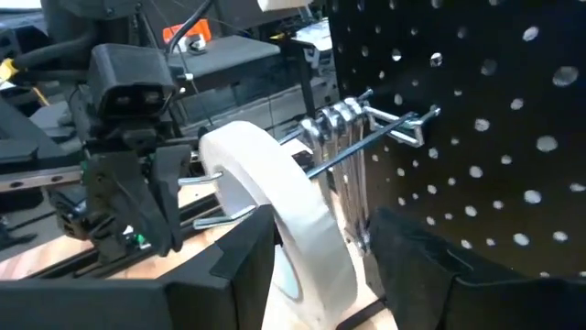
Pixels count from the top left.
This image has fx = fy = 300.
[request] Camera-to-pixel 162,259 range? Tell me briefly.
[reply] About 47.6 cm from the camera.
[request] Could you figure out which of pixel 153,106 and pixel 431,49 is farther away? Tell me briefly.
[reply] Pixel 153,106 lies farther out.
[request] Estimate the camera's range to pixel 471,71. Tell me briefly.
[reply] I'd estimate 12.3 cm.
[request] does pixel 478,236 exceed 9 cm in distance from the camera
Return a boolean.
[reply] True
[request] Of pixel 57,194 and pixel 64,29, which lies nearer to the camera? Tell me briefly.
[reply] It's pixel 64,29.
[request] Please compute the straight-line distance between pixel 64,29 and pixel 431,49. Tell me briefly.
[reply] It's about 25.0 cm.
